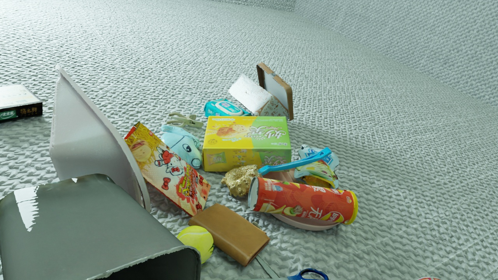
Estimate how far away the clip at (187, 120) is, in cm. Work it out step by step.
Edge pixels: (167, 120), (203, 124)
Real size ~ 10.1 cm
Size in pixels = sqrt((203 - 167)**2 + (124 - 120)**2) = 36 px
Focal length ~ 360 px
Distance = focal length * real size / size in pixels = 360 * 10.1 / 36 = 101.0 cm
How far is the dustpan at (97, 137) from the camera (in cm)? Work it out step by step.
Edge pixels: (54, 96), (149, 211)
Real size ~ 27.1 cm
Size in pixels = sqrt((149 - 54)**2 + (211 - 96)**2) = 149 px
Distance = focal length * real size / size in pixels = 360 * 27.1 / 149 = 65.5 cm
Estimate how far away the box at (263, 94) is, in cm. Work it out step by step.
Edge pixels: (241, 75), (292, 119)
Real size ~ 20.9 cm
Size in pixels = sqrt((292 - 241)**2 + (119 - 75)**2) = 67 px
Distance = focal length * real size / size in pixels = 360 * 20.9 / 67 = 112.3 cm
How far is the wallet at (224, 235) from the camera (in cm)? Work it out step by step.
Edge pixels: (199, 212), (258, 253)
Real size ~ 13.6 cm
Size in pixels = sqrt((258 - 199)**2 + (253 - 212)**2) = 72 px
Distance = focal length * real size / size in pixels = 360 * 13.6 / 72 = 68.0 cm
